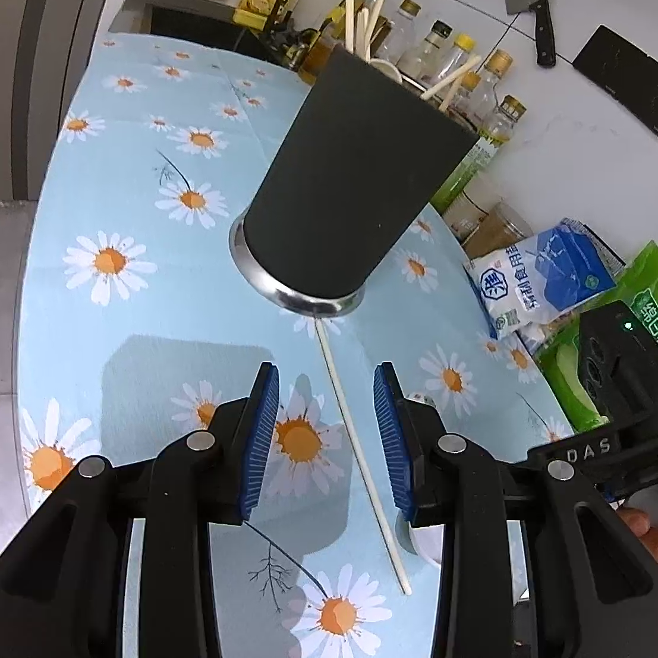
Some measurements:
1. How wide should I open the fingers to get around the dark utensil holder @ (351,183) (centimeters)? Round it.
10
2. Work out how far the sink @ (197,25) is from the daisy tablecloth @ (131,165). [centimeters] Round it.
86
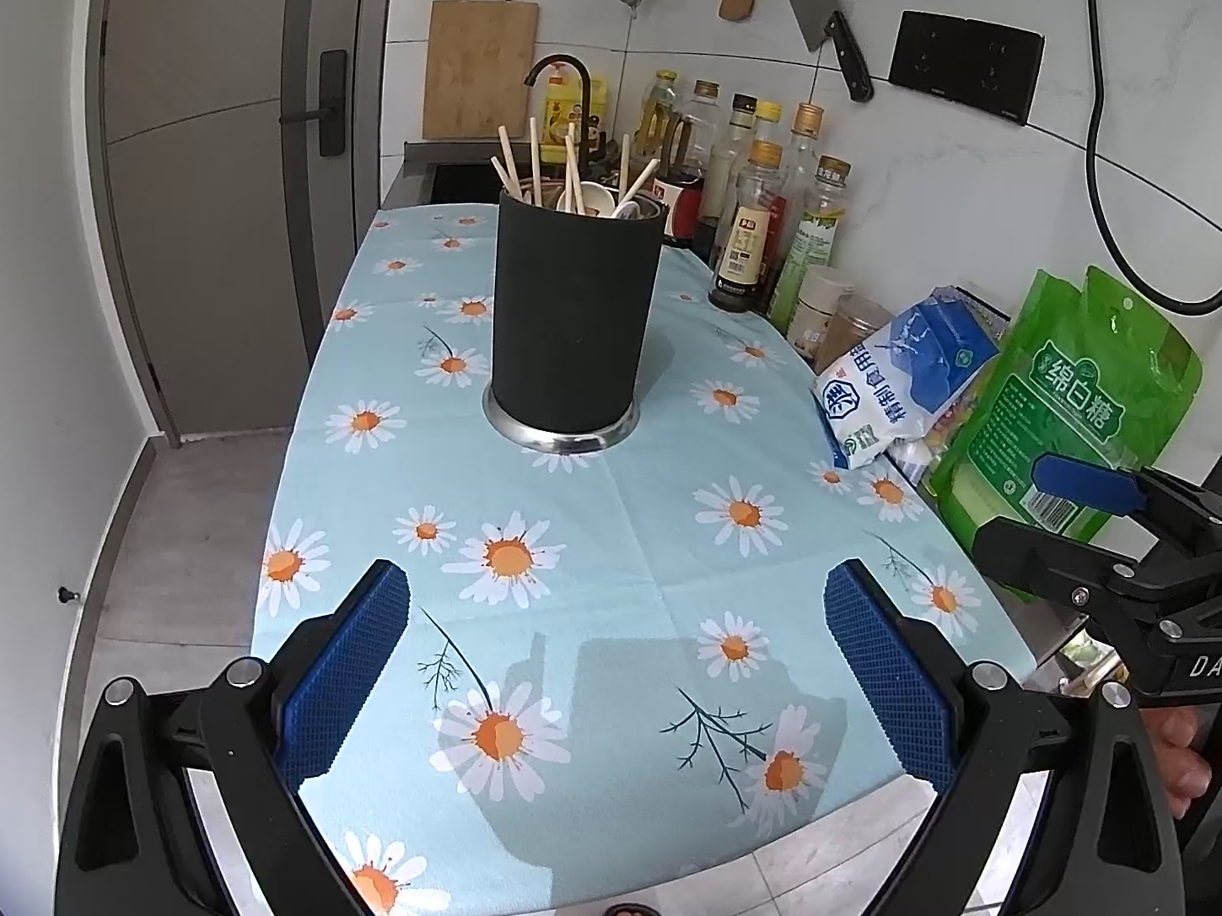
3. How wide should I open the fingers to get around the black holder @ (574,318) (centimeters)? Round it.
10
4. Work out how far the black holder @ (574,318) is from the blue-and-white bag @ (906,385). [centimeters] Round it.
28
